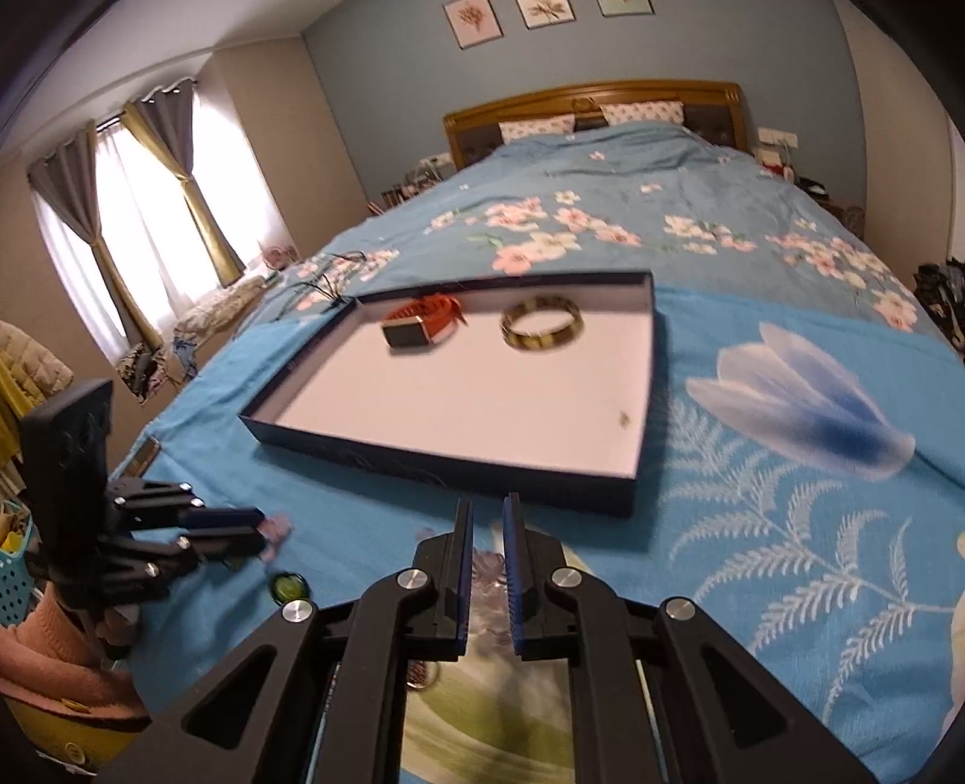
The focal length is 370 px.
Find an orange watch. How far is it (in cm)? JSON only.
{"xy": [417, 322], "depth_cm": 28.8}
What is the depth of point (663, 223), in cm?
63.6
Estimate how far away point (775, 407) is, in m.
0.162
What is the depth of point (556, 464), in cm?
18.5
